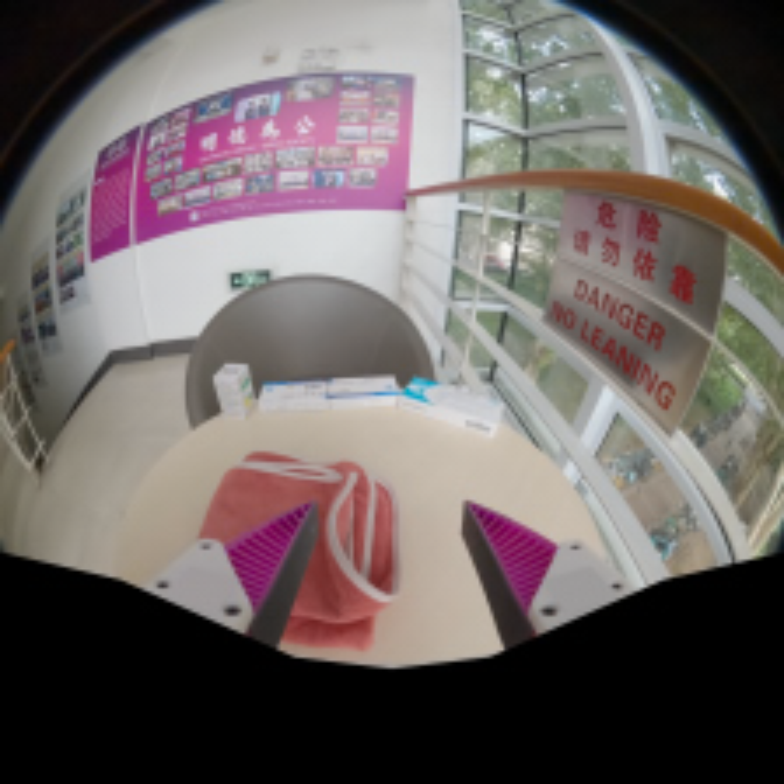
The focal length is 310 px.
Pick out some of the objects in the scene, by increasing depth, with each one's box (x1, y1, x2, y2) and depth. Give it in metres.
1. red towel: [200, 452, 399, 651]; 0.175 m
2. small white box: [214, 364, 256, 416]; 0.398 m
3. small white box: [399, 378, 504, 438]; 0.458 m
4. small white box: [259, 378, 329, 410]; 0.464 m
5. small white box: [326, 374, 399, 410]; 0.485 m
6. gray chair: [186, 276, 434, 427]; 1.016 m
7. green exit sign: [228, 270, 273, 290]; 2.016 m

